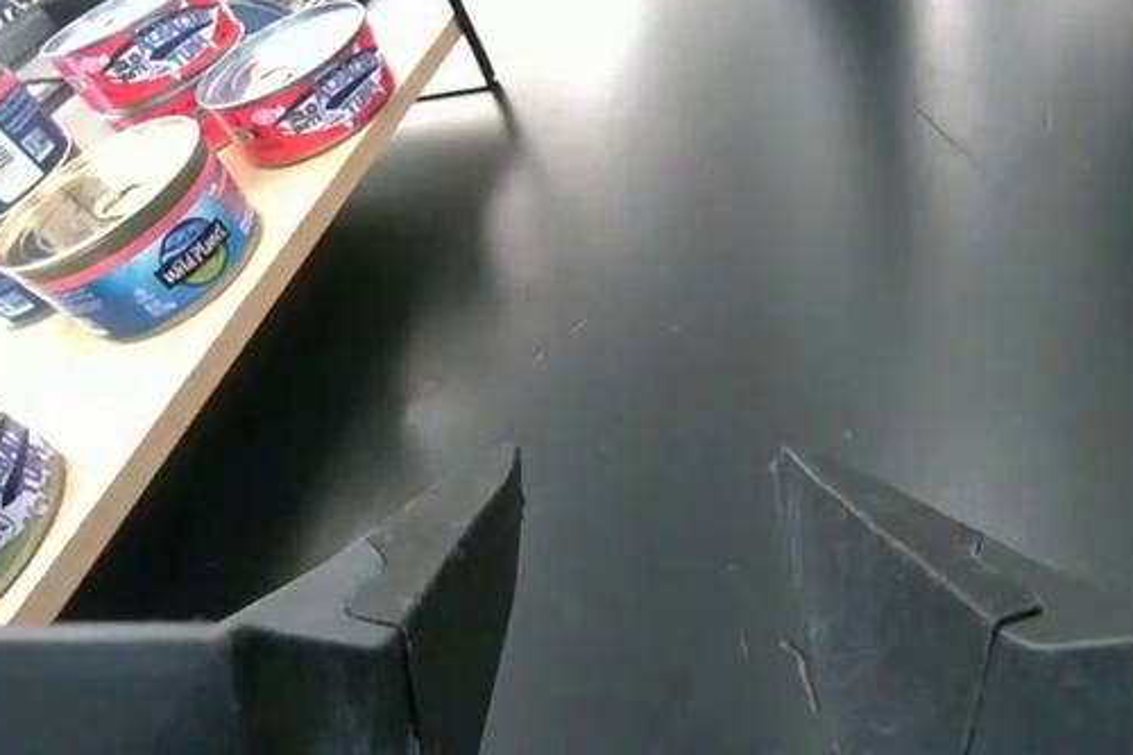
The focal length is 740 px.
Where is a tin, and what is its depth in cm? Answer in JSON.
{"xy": [130, 236], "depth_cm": 24.7}
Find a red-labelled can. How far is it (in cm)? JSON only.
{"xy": [297, 87], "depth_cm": 30.4}
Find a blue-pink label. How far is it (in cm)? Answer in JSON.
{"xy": [141, 289], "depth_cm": 25.9}
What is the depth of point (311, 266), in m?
0.351
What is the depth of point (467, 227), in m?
0.327
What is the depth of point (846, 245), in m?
0.246
